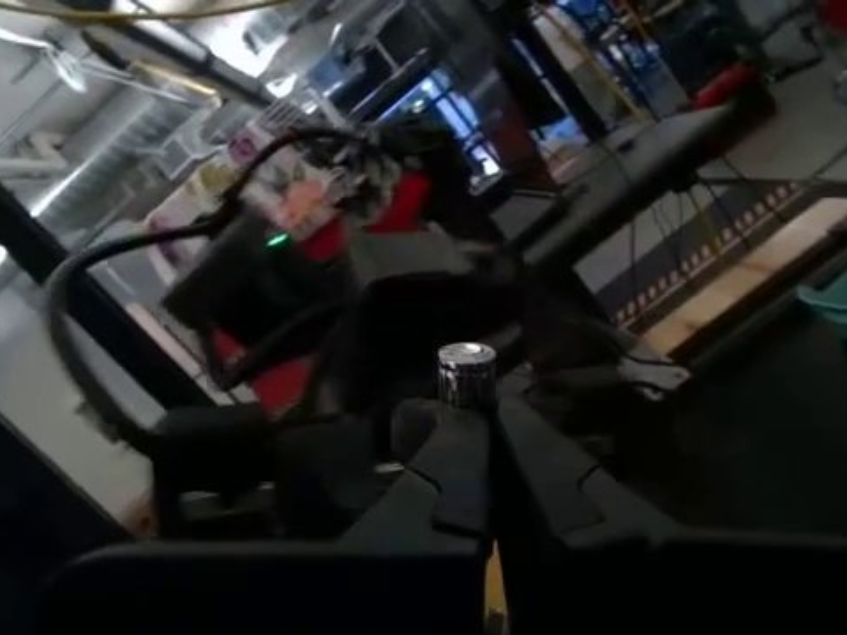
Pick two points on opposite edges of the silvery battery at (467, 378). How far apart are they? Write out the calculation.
Actual size ≈ 1.1 cm
Opposite edges: (436, 378), (496, 378)
Apparent size = 496 − 436 = 60 px
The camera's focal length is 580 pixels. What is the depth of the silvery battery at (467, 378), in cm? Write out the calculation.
Distance from the camera = focal length × actual size ÷ apparent size = 580 × 1.1 ÷ 60 = 10.6 cm
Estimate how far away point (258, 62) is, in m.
4.709
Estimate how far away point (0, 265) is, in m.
3.902
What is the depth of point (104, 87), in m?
4.095
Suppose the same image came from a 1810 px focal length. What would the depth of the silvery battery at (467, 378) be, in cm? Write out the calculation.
Distance from the camera = focal length × actual size ÷ apparent size = 1810 × 1.1 ÷ 60 = 33.2 cm
